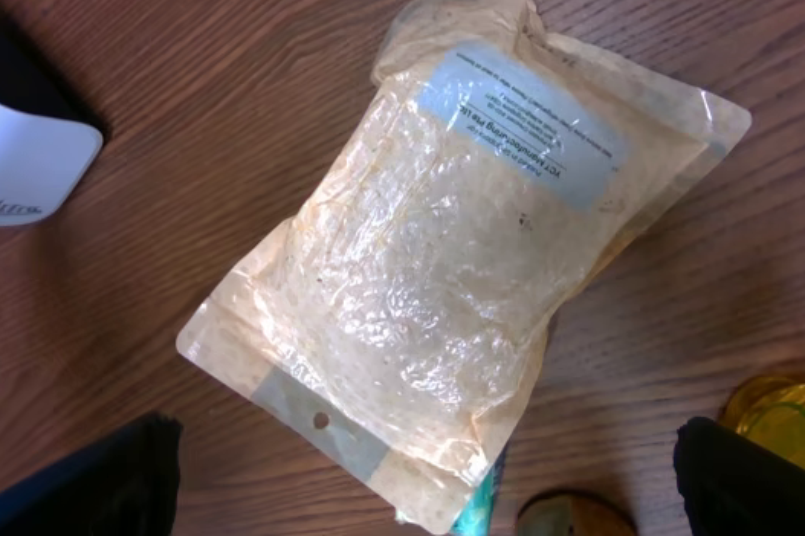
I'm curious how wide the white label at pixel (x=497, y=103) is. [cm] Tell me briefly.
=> Looks like 3.1 centimeters.
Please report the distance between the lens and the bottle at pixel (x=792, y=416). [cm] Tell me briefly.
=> Close to 19.3 centimeters.
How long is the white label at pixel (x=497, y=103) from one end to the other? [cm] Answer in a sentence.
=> It measures roughly 7.6 centimeters.
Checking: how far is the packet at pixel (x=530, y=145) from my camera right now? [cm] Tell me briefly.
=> About 18.7 centimeters from the camera.
